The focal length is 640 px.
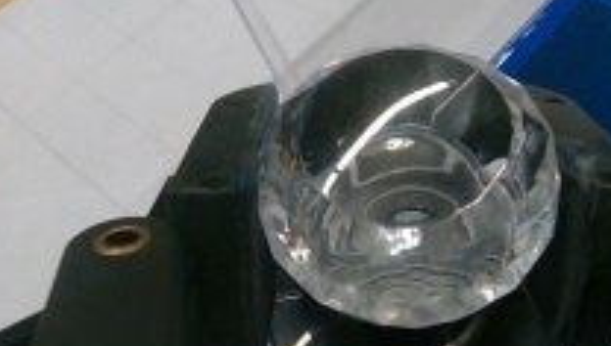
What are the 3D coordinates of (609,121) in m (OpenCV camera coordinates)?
(0.106, -0.018, 0.214)

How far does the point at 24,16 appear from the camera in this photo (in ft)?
1.049

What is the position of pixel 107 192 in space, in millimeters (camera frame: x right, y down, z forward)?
(-76, 7, 254)

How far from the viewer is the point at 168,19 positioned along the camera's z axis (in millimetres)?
302

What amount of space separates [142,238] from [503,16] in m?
0.227

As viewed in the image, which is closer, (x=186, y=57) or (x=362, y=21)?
(x=362, y=21)

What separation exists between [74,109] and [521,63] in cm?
18.6

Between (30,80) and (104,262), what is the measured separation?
9.72 inches

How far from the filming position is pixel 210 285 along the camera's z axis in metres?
0.085

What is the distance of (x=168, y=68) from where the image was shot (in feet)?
0.934

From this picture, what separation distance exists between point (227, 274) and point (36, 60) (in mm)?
253

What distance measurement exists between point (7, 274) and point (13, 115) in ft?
0.253

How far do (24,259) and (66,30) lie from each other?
0.391 ft

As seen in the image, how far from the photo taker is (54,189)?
0.260m

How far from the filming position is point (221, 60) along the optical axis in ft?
0.925

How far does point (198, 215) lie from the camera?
8.2cm

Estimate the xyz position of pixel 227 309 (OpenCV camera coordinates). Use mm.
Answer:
(-10, 18, 86)

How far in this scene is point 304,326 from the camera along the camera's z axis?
0.100m

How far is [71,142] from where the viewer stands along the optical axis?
0.271m
